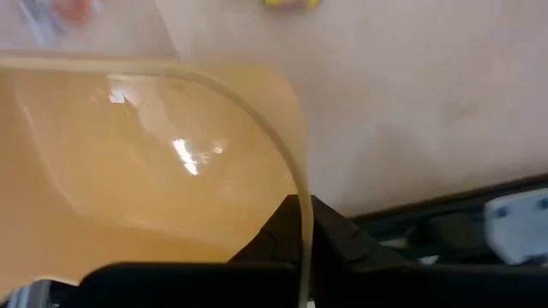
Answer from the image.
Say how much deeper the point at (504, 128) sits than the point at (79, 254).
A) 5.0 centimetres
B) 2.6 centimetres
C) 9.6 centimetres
A
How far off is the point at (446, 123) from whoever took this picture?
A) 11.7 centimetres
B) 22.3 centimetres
B
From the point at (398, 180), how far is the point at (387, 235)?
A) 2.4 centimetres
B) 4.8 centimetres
B
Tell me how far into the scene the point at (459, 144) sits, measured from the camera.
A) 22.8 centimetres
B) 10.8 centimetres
A
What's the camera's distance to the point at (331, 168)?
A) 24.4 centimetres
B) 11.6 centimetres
A
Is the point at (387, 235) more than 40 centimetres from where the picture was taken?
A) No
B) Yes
A
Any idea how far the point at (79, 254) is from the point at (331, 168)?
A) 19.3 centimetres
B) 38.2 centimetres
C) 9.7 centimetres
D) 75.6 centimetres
A
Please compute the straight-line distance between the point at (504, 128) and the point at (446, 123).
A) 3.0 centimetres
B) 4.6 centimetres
B
